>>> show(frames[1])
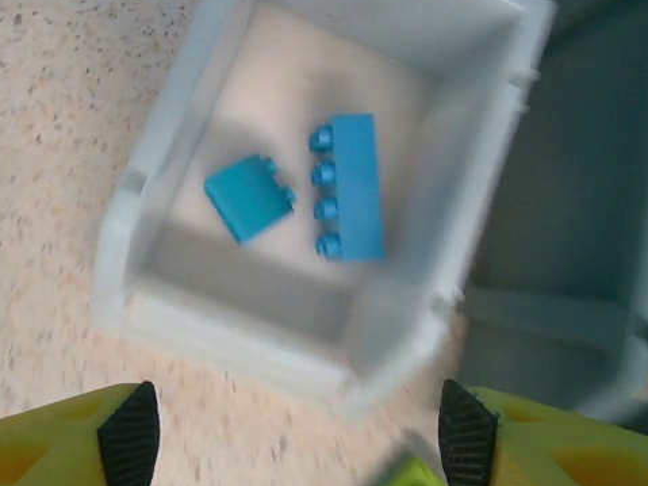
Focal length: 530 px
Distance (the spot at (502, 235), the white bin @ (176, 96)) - 165 mm
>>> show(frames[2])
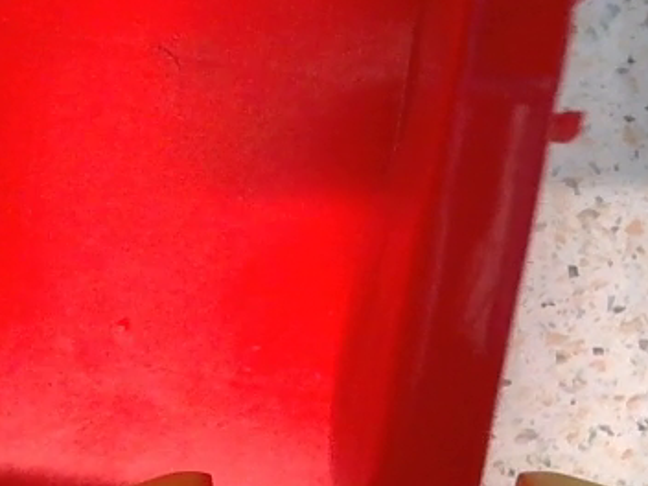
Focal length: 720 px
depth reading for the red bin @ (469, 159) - 62 mm
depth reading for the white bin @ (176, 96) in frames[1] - 170 mm
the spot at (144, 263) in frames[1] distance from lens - 226 mm
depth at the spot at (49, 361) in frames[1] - 228 mm
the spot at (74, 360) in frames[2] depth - 147 mm
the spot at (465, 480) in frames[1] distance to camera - 87 mm
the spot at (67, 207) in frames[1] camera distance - 232 mm
